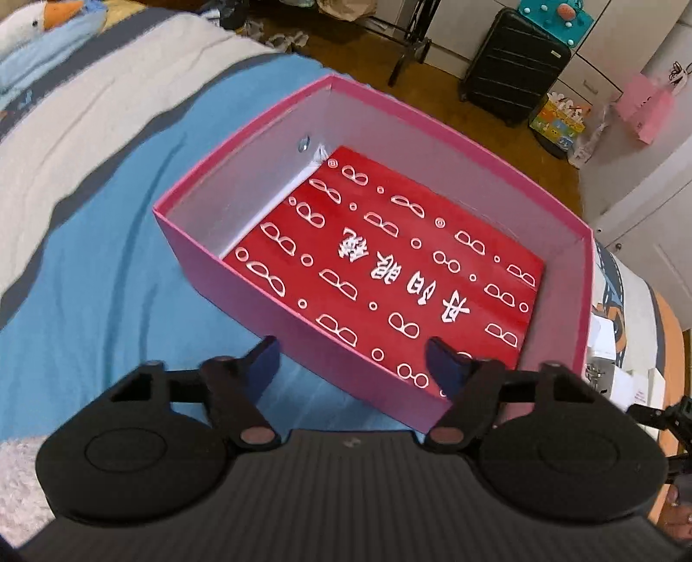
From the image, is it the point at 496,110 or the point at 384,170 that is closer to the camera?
the point at 384,170

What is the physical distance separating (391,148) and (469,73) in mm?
1243

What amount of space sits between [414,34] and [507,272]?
148.5cm

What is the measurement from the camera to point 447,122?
1.17m

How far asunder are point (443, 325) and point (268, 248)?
0.16m

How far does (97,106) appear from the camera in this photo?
321 mm

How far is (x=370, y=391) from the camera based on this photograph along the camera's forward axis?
0.20 metres

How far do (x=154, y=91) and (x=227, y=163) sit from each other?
0.960 feet

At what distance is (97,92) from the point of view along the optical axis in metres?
0.33

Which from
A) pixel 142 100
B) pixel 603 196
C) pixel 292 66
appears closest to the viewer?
pixel 142 100

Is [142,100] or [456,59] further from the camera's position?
[456,59]

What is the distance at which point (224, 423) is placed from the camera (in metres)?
0.06

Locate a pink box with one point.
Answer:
(242,276)

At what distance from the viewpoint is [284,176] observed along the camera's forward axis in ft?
1.03

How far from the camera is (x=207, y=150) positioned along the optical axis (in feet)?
1.09

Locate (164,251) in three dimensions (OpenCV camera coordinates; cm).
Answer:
(-17.0, -1.6, 26.6)

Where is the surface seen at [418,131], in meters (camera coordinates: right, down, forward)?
(0.064, -0.125, 0.273)

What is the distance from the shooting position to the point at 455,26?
1.13m
